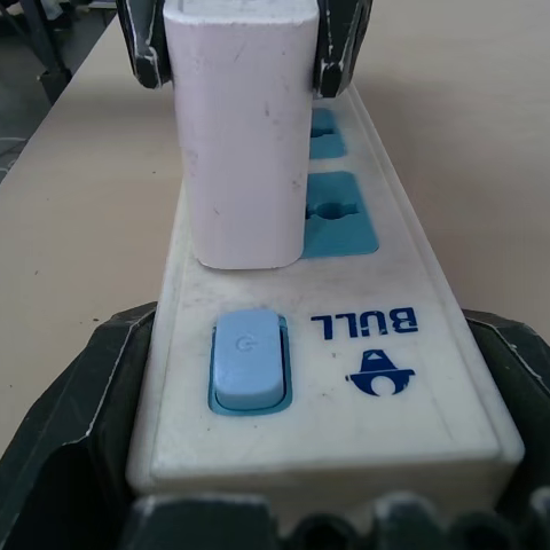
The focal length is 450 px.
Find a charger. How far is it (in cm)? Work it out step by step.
Position in the image: (236, 136)
Edges: (179, 134), (309, 134)
Size in the image = 309 - 179 = 130 px
Actual size ≈ 2.3 cm
Distance from the camera = focal length × actual size / size in the image = 450 × 2.3 / 130 = 8.0 cm
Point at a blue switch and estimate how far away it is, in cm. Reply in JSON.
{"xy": [248, 358], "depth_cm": 7.3}
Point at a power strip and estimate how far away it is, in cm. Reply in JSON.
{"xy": [387, 377], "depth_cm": 7.1}
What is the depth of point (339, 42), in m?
0.074
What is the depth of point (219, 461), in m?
0.064
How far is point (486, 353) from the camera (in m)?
0.080
